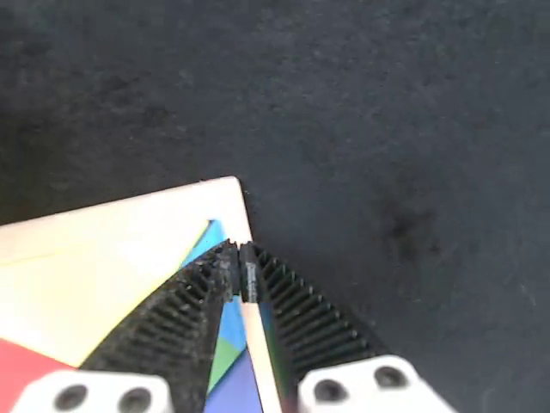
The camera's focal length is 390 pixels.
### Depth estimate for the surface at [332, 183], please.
~141 mm

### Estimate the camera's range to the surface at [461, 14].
~130 mm

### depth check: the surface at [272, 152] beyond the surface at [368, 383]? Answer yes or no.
yes

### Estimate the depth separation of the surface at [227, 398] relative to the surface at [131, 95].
~30 mm

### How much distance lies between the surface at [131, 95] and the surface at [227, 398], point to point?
~115 mm

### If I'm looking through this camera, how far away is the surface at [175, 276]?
~108 mm

